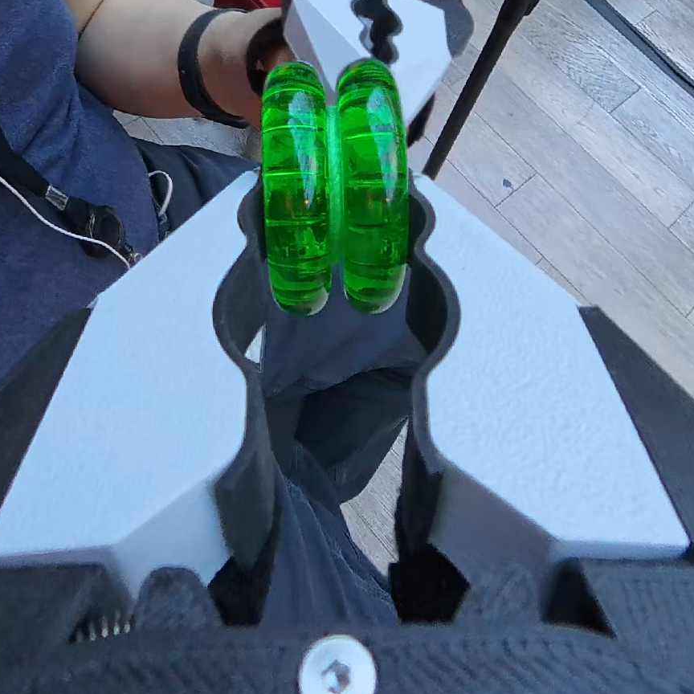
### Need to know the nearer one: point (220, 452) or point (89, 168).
point (220, 452)

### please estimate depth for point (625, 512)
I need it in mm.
70

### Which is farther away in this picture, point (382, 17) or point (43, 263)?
point (43, 263)

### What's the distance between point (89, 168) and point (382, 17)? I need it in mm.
234

